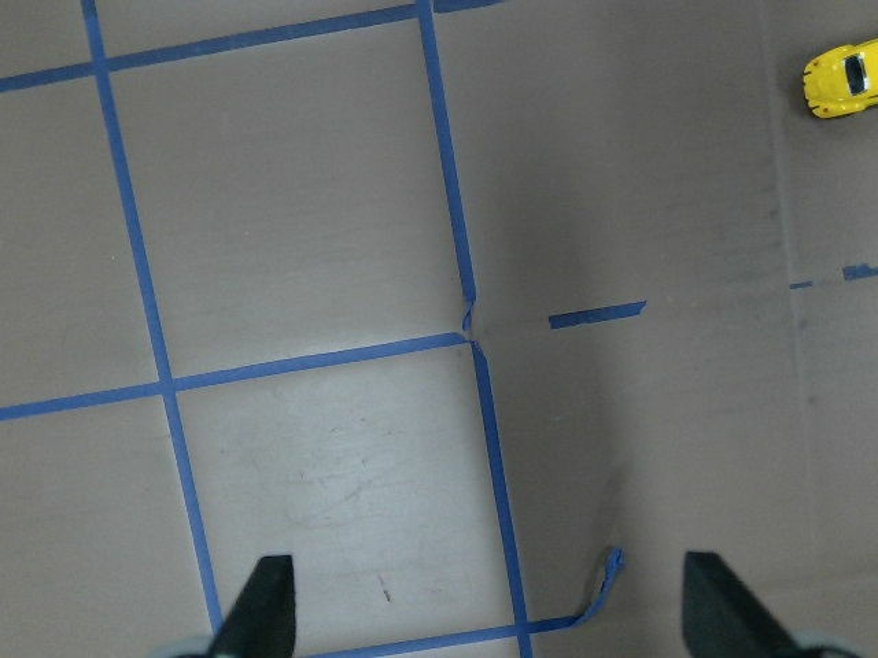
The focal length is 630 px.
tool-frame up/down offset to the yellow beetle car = 7.9 inches up
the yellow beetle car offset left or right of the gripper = 10.1 inches right
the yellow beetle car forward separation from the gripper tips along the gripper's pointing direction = 11.5 inches
